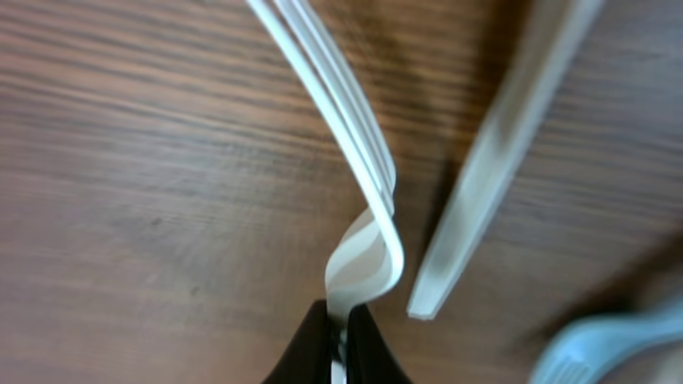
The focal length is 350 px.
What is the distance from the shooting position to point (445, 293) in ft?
0.361

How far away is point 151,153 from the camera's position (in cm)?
8.5

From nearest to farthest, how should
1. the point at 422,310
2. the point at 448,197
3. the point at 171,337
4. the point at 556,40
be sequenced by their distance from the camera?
the point at 556,40 → the point at 448,197 → the point at 422,310 → the point at 171,337

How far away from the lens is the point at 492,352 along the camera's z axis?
13.0 cm

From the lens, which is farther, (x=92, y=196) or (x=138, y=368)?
(x=138, y=368)

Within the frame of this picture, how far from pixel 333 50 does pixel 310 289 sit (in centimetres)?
7.6

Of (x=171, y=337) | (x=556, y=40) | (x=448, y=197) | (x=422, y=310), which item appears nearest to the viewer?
(x=556, y=40)

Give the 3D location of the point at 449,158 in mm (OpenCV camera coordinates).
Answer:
(25, -8, 81)

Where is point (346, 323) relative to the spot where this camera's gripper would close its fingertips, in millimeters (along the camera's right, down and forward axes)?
(2, -3, -15)

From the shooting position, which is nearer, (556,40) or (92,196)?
(556,40)

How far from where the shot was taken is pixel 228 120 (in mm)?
78

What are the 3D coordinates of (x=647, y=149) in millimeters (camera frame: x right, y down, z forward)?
(68, -10, 77)

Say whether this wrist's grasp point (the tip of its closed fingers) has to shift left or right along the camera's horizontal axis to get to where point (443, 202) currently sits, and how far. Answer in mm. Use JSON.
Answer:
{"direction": "right", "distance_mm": 27}

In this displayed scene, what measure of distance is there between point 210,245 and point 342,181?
47 millimetres

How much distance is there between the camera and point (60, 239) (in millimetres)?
106

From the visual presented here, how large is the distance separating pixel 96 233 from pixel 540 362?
162 mm

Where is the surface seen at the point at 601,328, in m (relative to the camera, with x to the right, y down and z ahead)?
(0.083, 0.043, 0.110)

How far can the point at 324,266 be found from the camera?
0.347 feet

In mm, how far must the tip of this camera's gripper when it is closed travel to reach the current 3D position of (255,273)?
31

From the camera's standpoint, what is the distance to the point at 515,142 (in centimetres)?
7.7

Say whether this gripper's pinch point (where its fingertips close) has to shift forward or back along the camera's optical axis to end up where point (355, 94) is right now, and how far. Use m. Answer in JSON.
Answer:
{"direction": "back", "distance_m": 0.023}

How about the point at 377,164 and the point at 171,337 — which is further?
the point at 171,337

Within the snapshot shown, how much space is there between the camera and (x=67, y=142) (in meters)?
0.084

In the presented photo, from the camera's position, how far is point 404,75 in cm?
7.0

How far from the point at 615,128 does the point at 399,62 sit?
49 mm

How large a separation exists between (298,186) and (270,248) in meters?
0.025
